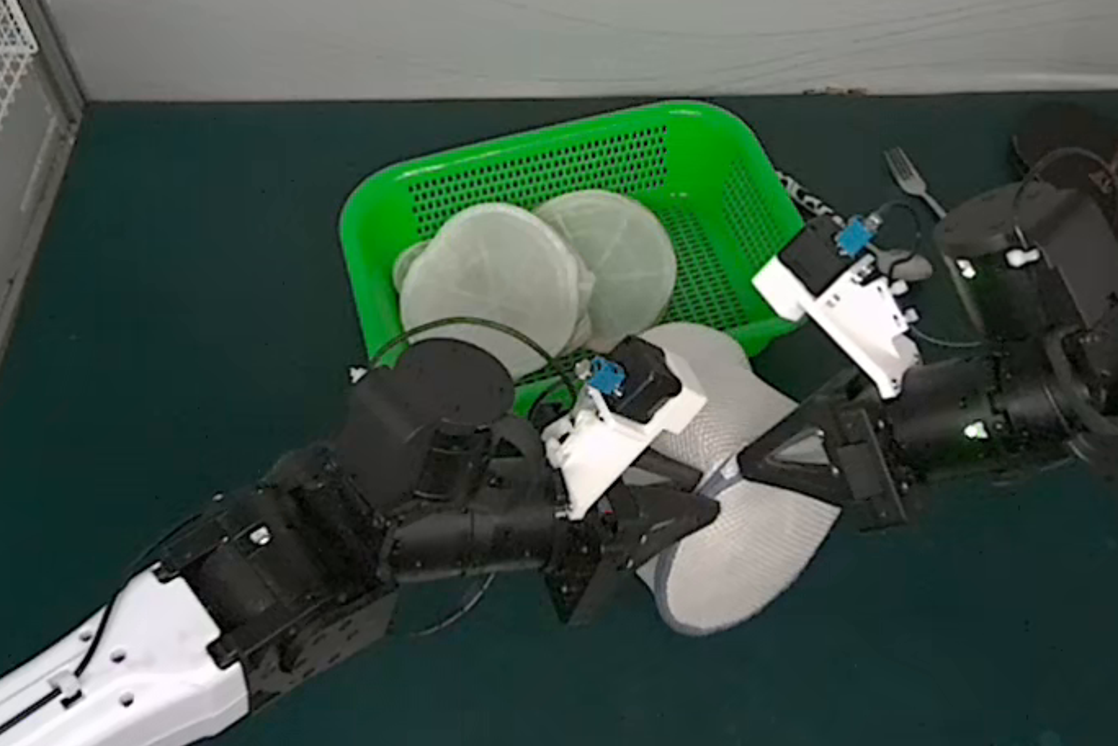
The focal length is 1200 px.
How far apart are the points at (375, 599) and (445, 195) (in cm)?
57.7
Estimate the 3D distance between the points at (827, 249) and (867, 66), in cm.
69.9
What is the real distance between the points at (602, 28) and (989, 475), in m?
0.721
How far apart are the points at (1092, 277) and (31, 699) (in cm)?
46.2
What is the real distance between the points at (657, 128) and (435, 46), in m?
0.272
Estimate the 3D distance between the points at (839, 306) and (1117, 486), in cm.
15.9
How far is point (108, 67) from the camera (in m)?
1.240
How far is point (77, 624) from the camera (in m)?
0.492
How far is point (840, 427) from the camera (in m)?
0.565
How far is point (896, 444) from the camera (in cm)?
58.0
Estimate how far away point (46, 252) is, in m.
1.120
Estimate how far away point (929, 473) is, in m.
0.577
